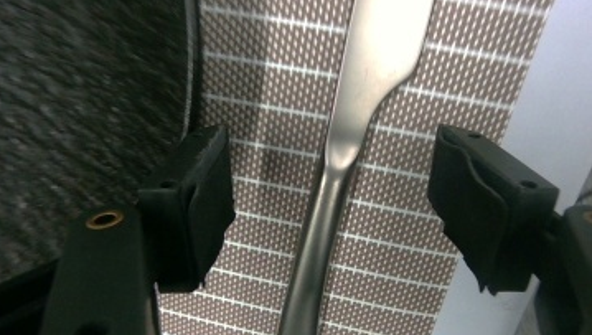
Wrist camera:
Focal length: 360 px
Query: In three-dimensional space, how far apart are the metal knife seen at 347,142 and pixel 20,108? Round it. Tell me briefly. Not visible? Then just say skip.
Result: Around 0.10 metres.
Query: Which is the more faraway one, pixel 162,129 or pixel 513,226? Tell me briefly.
Result: That would be pixel 162,129.
